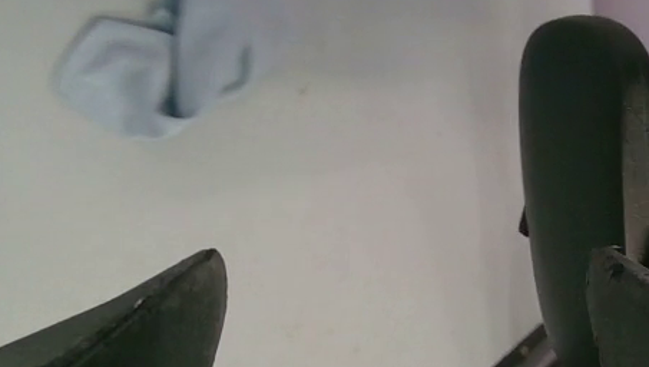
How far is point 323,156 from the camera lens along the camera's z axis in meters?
0.36

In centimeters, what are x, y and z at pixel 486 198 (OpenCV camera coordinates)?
(14.0, 1.3, 51.6)

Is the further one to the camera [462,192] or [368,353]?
[462,192]

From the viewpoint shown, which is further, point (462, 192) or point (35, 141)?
point (462, 192)

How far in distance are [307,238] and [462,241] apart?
180mm

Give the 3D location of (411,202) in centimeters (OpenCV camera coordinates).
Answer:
(6.3, 1.4, 43.1)

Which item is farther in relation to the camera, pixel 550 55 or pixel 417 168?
pixel 417 168

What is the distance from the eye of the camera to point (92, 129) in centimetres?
26.1

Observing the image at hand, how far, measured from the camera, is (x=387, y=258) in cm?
41.1

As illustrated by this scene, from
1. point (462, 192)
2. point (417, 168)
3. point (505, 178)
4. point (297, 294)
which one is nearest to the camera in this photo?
point (297, 294)

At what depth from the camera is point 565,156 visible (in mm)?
211

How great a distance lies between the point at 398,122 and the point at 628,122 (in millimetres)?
233

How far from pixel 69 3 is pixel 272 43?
98 millimetres

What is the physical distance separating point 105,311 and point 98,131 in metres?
0.17

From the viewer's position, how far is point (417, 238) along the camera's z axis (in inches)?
17.16

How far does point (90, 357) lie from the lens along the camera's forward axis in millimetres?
91

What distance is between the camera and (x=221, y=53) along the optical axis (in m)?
0.29

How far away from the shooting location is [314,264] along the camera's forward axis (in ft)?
1.17

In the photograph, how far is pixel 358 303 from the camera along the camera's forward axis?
0.39 m

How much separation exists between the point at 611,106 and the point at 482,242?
0.33 metres

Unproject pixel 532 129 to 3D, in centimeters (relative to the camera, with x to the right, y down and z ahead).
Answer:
(7.8, -2.0, 22.3)

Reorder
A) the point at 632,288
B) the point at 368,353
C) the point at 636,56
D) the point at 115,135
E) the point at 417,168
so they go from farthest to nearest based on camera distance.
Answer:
the point at 417,168
the point at 368,353
the point at 115,135
the point at 636,56
the point at 632,288

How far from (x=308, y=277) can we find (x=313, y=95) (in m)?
0.10
